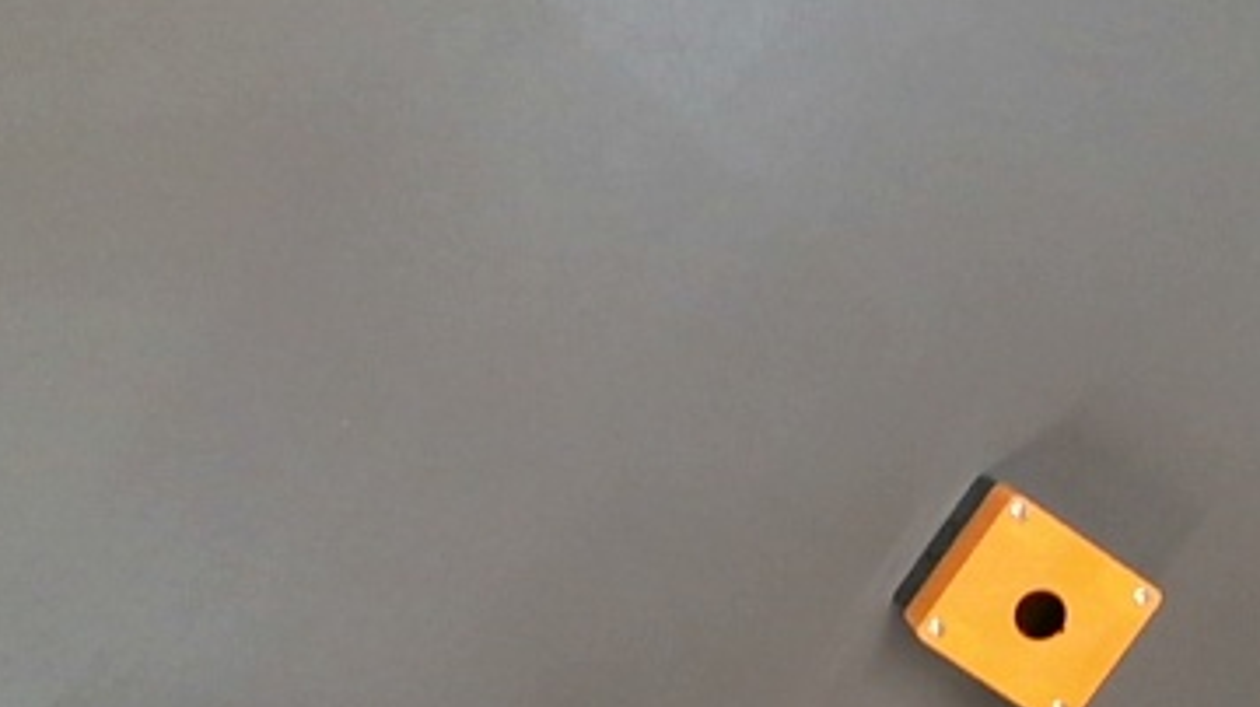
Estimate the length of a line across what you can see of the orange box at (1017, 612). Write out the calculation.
True span ~ 7.2 cm
Endpoints: (974, 675), (1074, 532)
Span in pixels = sqrt((1074 - 974)**2 + (675 - 532)**2) = 174 px
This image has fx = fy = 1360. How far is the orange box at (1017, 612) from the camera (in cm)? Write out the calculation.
Depth = focal length * true span / span in pixels = 1360 * 7.2 / 174 = 56.3 cm
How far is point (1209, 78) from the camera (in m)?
0.59
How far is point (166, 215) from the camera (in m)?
0.58
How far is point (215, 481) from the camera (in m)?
0.60
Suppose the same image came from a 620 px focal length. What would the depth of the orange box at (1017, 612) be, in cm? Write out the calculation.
Depth = focal length * true span / span in pixels = 620 * 7.2 / 174 = 25.7 cm
